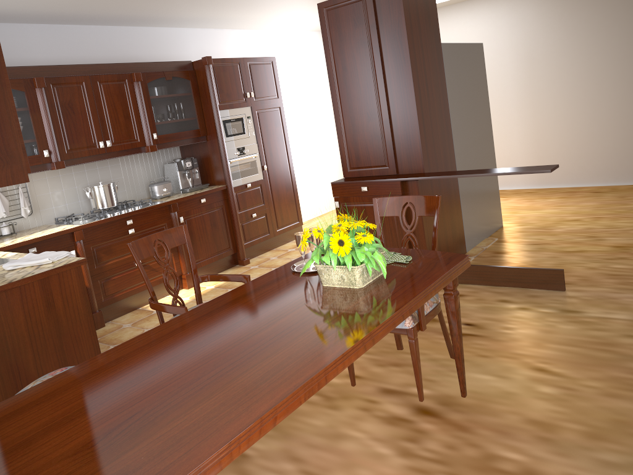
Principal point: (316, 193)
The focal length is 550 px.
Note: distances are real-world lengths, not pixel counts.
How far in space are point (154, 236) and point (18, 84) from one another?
223 centimetres

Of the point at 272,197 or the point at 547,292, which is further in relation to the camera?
the point at 272,197

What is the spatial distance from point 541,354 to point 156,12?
4059 mm

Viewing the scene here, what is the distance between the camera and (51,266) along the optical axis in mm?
2792

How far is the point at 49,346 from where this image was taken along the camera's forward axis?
2706 millimetres

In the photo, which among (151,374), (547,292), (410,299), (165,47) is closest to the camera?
(151,374)

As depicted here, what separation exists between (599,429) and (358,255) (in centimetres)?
122

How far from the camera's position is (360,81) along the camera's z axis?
4220 millimetres

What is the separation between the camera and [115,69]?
4.59m

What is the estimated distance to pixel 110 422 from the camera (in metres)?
1.24

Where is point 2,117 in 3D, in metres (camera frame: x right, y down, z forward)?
(-1.49, -0.36, 2.59)

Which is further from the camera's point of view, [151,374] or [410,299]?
[410,299]

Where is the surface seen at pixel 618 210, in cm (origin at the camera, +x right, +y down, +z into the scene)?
(289, 16, 523)

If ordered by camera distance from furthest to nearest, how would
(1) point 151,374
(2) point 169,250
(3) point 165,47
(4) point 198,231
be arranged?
(3) point 165,47
(4) point 198,231
(2) point 169,250
(1) point 151,374

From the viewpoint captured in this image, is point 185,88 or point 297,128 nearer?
point 185,88

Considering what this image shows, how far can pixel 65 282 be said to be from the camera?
278cm

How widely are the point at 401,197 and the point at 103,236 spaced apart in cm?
278

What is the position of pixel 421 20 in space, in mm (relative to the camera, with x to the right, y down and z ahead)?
(795, -1304, 4121)

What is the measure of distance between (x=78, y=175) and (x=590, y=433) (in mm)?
4242

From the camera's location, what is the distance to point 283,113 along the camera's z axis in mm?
6029

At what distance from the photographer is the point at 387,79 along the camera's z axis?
4096mm

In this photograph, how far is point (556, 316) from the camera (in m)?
3.17

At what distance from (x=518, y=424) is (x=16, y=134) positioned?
2.62 meters
